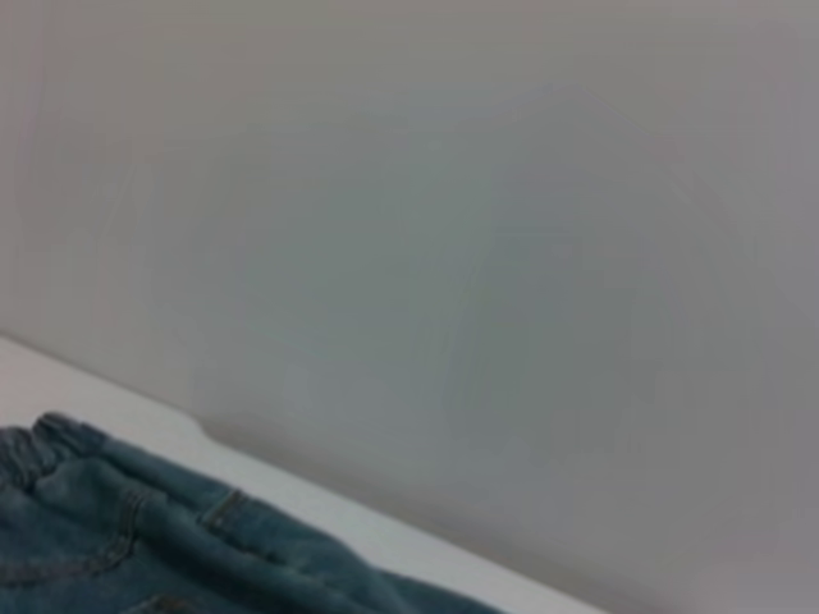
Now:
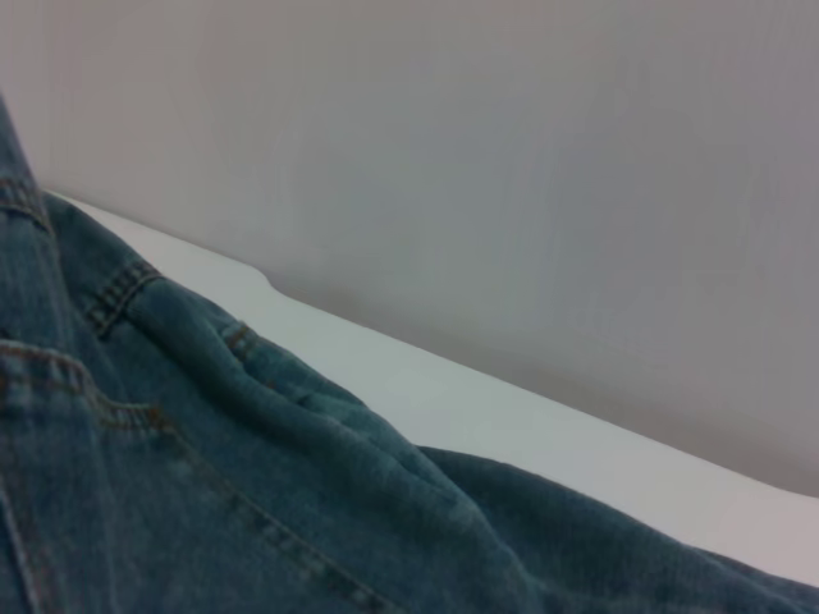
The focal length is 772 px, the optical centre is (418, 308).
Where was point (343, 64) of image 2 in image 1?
[283, 249]
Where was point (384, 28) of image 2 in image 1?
[318, 224]
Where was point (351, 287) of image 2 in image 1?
[277, 437]
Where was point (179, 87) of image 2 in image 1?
[139, 257]
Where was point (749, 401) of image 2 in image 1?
[610, 548]
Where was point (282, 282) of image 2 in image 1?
[214, 430]
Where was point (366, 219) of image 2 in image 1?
[294, 377]
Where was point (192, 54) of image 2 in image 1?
[154, 231]
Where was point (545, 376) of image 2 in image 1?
[443, 523]
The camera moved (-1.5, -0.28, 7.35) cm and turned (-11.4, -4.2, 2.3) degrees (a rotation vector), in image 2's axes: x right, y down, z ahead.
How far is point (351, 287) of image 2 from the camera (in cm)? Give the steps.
Match in image 1: (277, 437)
Lens distortion: small
Corrected for the turn = (277, 437) rotated by (11.4, 4.2, -2.3) degrees = (339, 286)
Shift in x = 339 − 351 = -12 px
Pixels from centre = 339 − 418 = -79 px
Depth = (focal length × move right − pixels from centre × move ahead) / shift = (772 × (-1.5) − (-79) × 7.35) / (-12) = (-1158 − (-580.65)) / (-12) = -577.35 / (-12) = 48.1 cm
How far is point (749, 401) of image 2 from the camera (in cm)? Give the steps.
Match in image 1: (610, 548)
Lens distortion: small
Corrected for the turn = (610, 548) rotated by (11.4, 4.2, -2.3) degrees = (669, 382)
Shift in x = 669 − 749 = -80 px
Pixels from centre = 669 − 418 = 251 px
Depth = (focal length × move right − pixels from centre × move ahead) / shift = (772 × (-1.5) − 251 × 7.35) / (-80) = (-1158 − 1844.85) / (-80) = -3002.85 / (-80) = 37.5 cm
